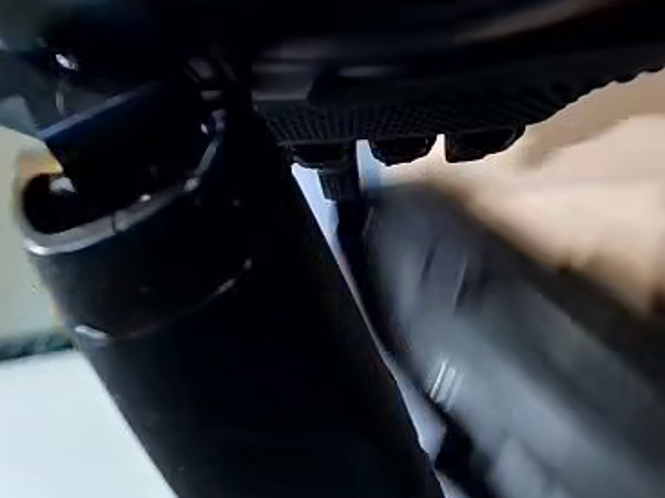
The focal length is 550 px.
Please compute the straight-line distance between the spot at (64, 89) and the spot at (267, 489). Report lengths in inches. It comes to 1.9 in.
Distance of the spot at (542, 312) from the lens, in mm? Somewhere near 170 mm.
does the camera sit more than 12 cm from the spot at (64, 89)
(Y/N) N
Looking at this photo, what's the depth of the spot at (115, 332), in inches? 2.1 in.
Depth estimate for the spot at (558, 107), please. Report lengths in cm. About 7.0 cm.
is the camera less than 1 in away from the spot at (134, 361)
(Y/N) N
